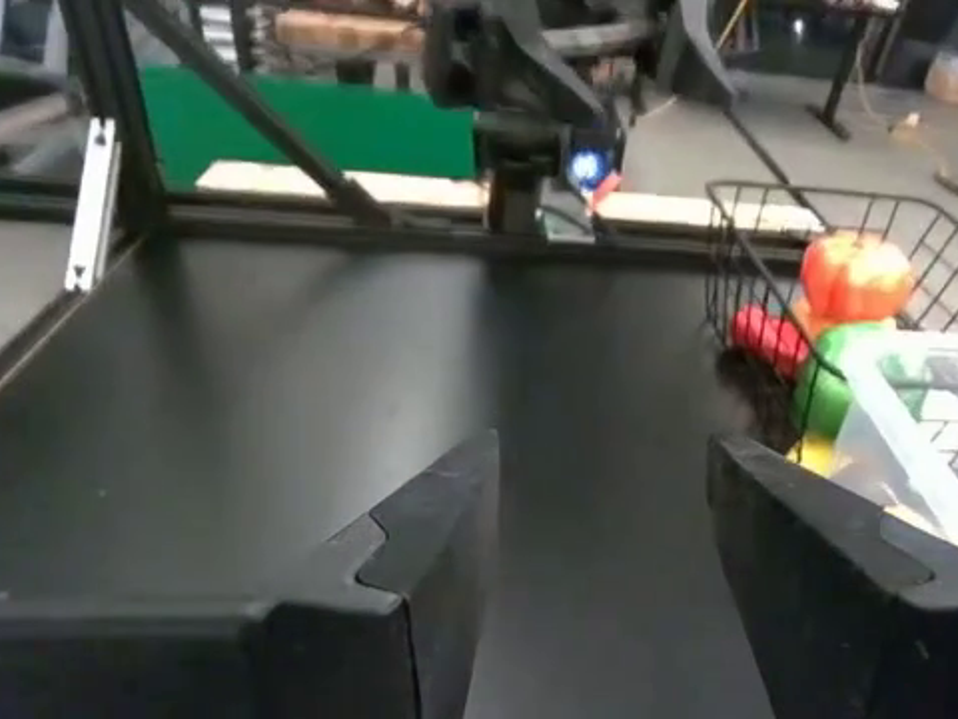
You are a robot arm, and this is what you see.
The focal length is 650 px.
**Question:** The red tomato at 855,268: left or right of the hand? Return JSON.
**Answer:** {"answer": "right"}

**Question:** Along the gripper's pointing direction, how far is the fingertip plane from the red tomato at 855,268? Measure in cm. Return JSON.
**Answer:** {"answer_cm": 38.5}

